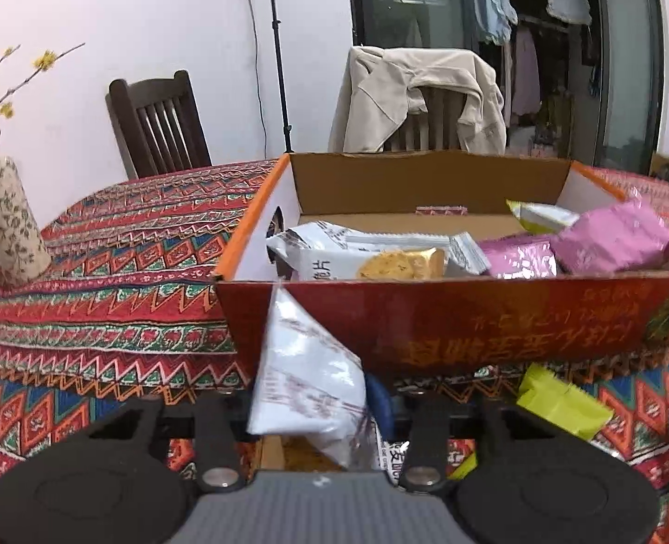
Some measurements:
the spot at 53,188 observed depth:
18.5 inches
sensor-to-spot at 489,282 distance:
5.5 inches
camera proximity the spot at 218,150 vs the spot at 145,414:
The spot at 145,414
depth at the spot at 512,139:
123.7 inches
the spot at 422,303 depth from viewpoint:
5.9 inches
